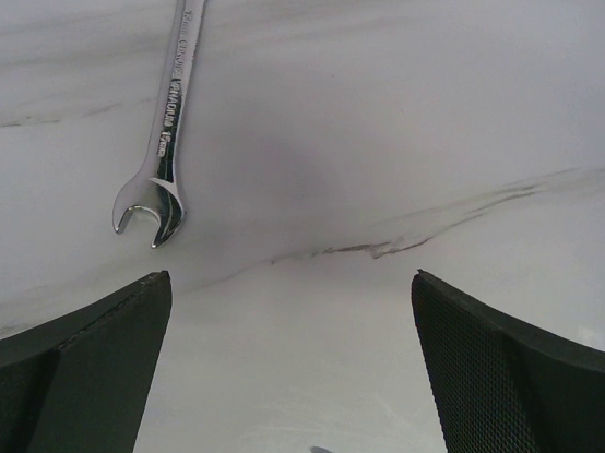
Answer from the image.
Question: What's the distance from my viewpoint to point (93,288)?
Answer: 7.6 inches

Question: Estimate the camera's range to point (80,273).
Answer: 7.6 inches

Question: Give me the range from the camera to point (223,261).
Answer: 7.9 inches

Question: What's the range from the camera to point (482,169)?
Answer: 8.7 inches

